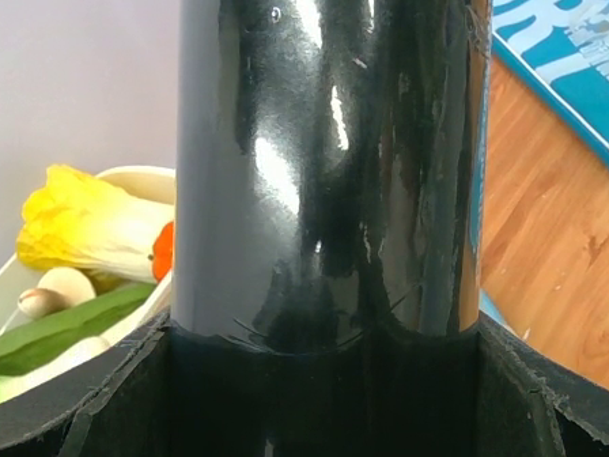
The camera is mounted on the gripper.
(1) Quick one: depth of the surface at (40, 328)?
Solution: Approx. 55.4 cm
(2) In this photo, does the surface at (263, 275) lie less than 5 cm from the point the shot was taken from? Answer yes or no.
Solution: No
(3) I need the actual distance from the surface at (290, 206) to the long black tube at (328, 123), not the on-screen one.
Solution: Approx. 1.5 cm
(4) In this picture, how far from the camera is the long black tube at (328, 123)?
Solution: Approx. 9.7 cm
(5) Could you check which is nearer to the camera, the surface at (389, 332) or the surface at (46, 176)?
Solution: The surface at (389, 332)
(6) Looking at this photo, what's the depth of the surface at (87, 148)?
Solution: Approx. 68.7 cm
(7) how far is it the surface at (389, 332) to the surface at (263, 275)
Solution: Approx. 2.4 cm
